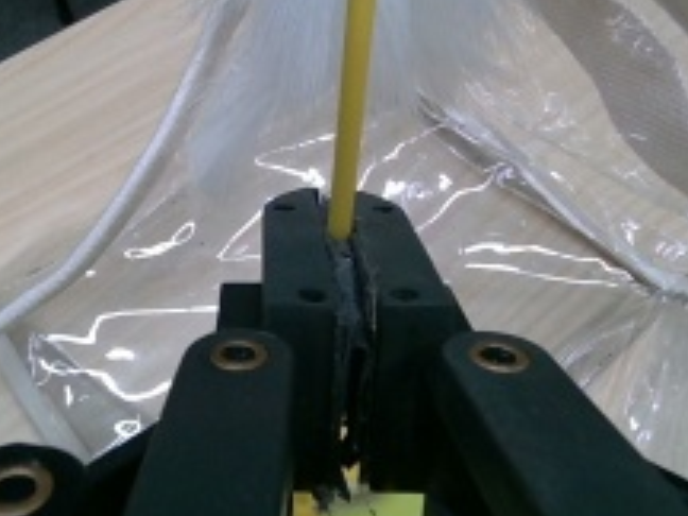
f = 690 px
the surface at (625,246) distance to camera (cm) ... 33.5
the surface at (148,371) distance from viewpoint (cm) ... 29.3
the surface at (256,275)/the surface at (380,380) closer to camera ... surface at (380,380)
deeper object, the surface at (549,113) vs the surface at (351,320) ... surface at (549,113)
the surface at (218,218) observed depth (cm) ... 33.1
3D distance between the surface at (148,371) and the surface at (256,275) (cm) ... 6.4
